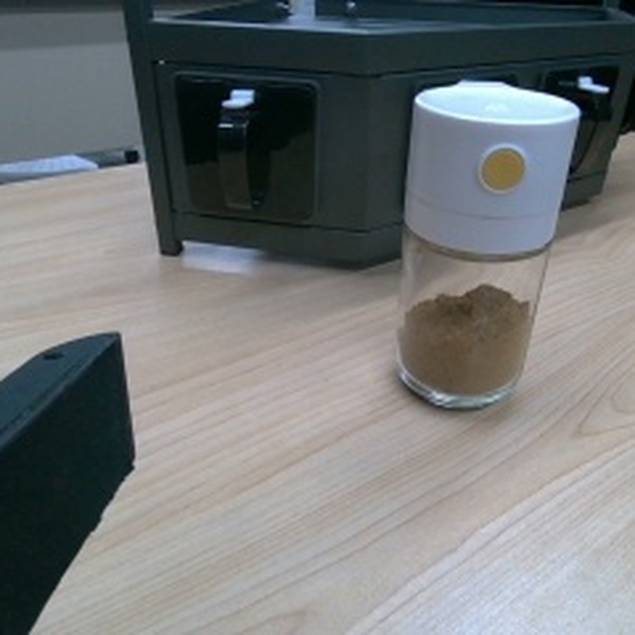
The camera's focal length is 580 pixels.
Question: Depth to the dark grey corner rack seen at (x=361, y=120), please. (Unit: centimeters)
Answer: Looks like 34.2cm.

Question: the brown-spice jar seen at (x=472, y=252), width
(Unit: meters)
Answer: About 0.061m, judging by the image.

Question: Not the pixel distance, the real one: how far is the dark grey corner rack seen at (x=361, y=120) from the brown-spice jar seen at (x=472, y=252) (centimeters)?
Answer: Around 15.2cm, point to point.

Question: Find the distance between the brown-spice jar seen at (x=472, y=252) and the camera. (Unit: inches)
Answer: It's roughly 9.0in from the lens.

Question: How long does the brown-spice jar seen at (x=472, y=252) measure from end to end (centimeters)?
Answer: Somewhere around 14.0cm.

